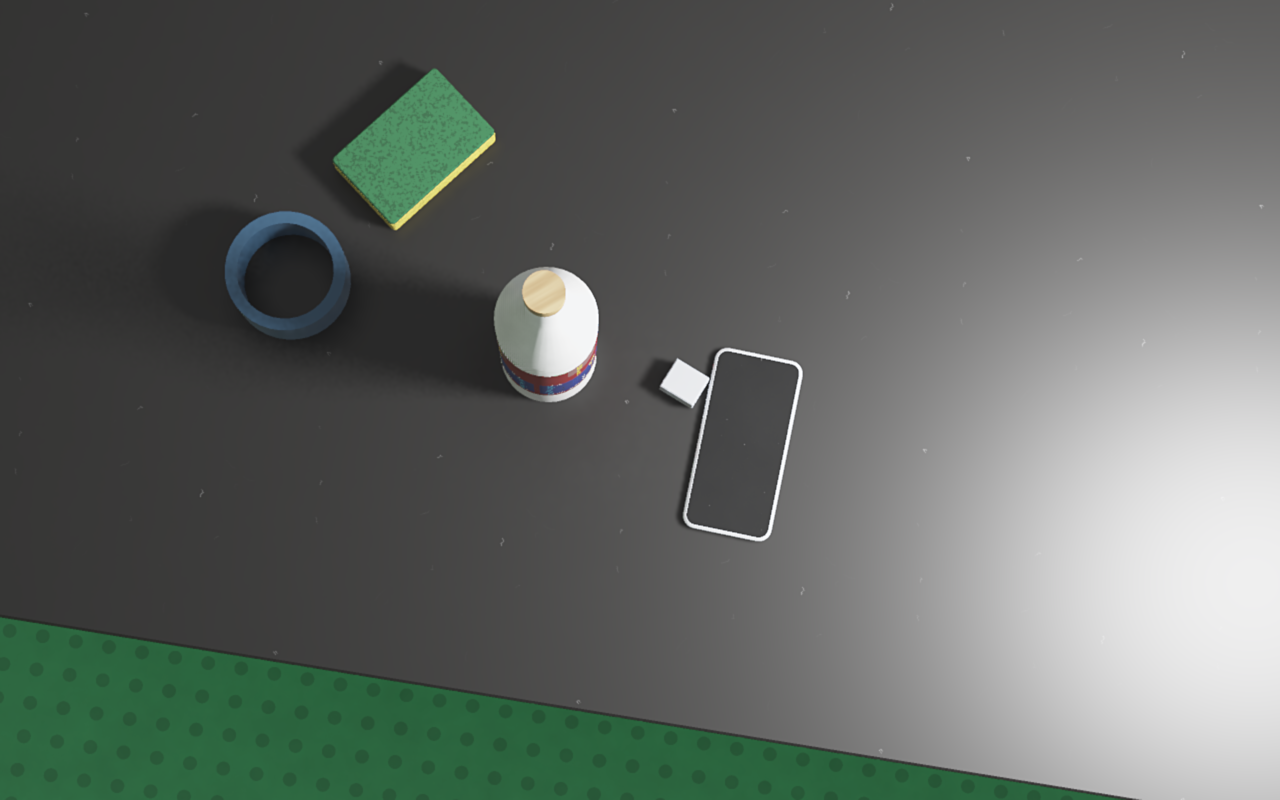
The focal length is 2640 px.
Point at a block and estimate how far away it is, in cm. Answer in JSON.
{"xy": [684, 383], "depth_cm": 209.5}
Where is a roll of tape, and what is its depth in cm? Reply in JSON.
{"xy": [263, 235], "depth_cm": 209.7}
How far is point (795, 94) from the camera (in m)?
2.149
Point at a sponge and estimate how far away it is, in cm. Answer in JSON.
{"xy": [414, 149], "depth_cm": 210.7}
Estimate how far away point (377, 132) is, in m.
2.108
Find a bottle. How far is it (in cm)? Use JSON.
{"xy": [547, 333], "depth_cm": 188.5}
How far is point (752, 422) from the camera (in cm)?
210.6
